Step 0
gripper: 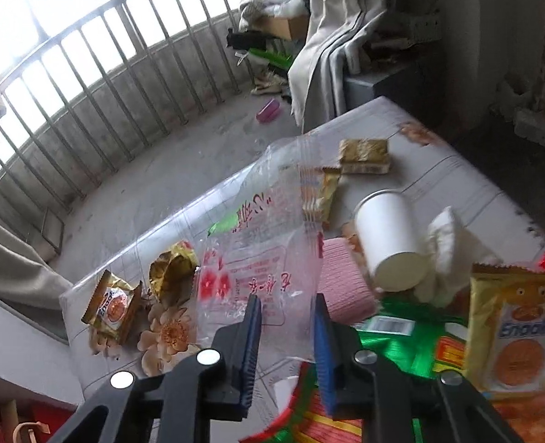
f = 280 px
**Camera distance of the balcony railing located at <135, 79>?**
4.9ft

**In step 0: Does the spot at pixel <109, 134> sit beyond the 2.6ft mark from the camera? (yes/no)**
Yes

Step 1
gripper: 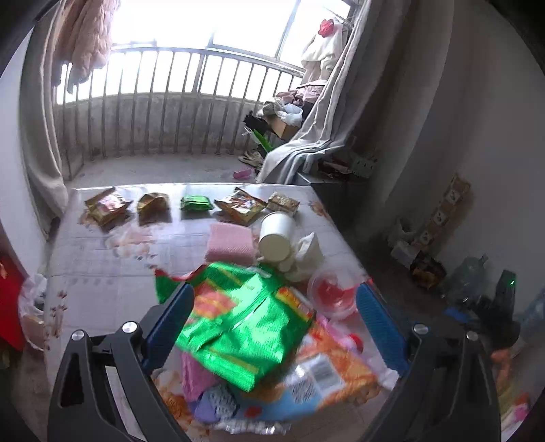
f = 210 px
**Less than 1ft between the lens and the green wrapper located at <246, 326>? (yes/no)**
Yes

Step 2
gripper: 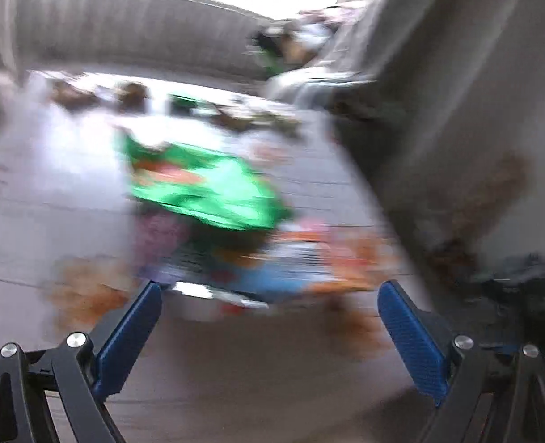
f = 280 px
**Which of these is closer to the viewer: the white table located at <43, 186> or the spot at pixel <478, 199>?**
The white table located at <43, 186>

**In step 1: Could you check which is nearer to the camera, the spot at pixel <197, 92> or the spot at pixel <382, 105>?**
The spot at pixel <382, 105>

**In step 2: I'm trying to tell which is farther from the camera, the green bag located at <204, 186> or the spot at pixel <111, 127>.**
The spot at pixel <111, 127>

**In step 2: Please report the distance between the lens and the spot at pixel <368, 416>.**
0.7ft

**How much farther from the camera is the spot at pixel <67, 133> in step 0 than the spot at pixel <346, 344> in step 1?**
3.9ft

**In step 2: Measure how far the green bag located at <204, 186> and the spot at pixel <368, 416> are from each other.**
1.0ft

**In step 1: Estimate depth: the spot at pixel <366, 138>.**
4.0ft

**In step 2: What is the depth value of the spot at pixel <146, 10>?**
4.5ft

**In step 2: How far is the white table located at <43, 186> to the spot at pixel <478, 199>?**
6.0ft

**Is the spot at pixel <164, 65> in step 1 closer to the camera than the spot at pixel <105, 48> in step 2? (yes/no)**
Yes

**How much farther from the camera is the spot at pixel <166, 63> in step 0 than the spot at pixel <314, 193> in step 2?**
3.7ft

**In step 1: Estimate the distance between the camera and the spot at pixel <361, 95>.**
2.9ft

